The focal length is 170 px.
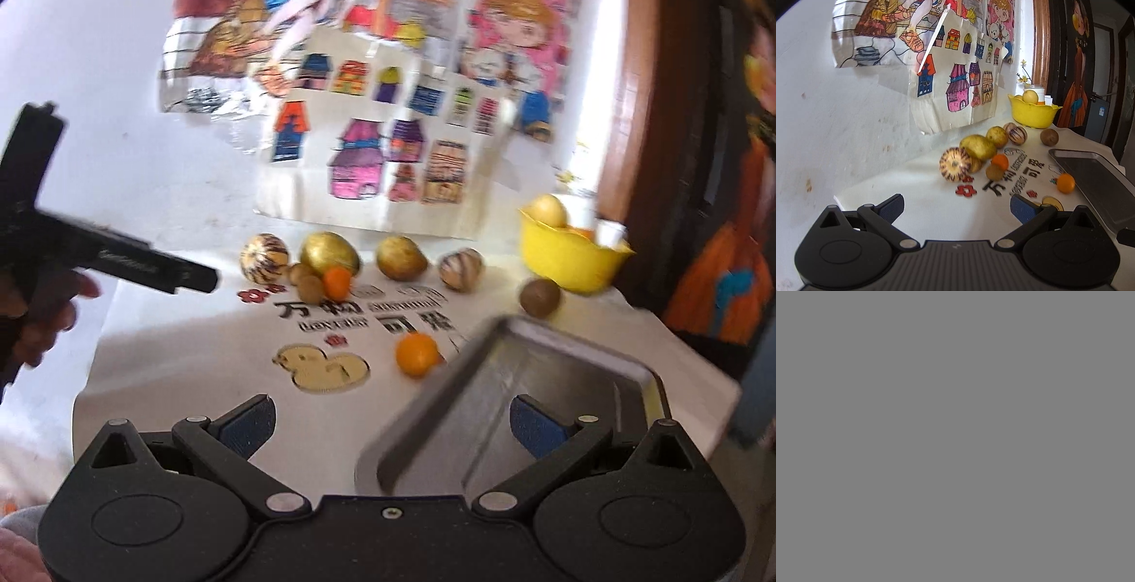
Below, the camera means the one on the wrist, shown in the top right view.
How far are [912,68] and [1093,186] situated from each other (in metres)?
0.410

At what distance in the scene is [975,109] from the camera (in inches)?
16.59

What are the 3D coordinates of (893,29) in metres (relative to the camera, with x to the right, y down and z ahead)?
(-0.097, -0.192, 0.186)

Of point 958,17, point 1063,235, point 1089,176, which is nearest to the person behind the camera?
point 1063,235

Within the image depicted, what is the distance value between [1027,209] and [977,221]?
0.098 m

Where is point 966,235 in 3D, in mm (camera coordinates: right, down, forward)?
(10, 88, 169)

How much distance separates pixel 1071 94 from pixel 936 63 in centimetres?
101.3

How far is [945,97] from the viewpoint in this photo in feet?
1.097

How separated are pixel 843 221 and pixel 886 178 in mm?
188

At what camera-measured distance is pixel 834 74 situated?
0.490ft

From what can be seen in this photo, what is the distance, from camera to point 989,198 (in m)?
0.228

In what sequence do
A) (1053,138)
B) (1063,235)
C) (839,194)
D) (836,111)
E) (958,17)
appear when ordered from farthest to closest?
(1053,138), (958,17), (839,194), (836,111), (1063,235)

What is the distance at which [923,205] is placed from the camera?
206 millimetres

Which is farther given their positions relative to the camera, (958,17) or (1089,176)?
(1089,176)

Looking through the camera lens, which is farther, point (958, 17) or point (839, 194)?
point (958, 17)

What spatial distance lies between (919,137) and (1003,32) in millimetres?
477

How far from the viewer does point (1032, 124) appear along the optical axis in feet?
1.792

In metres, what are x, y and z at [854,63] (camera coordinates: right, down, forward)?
(-0.136, -0.122, 0.166)

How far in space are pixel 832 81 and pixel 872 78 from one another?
0.061m

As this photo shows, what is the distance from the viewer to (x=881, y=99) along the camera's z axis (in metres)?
0.225

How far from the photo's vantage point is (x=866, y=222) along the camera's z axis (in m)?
0.073

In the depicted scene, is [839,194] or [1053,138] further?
[1053,138]

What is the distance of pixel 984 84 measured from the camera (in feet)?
1.415
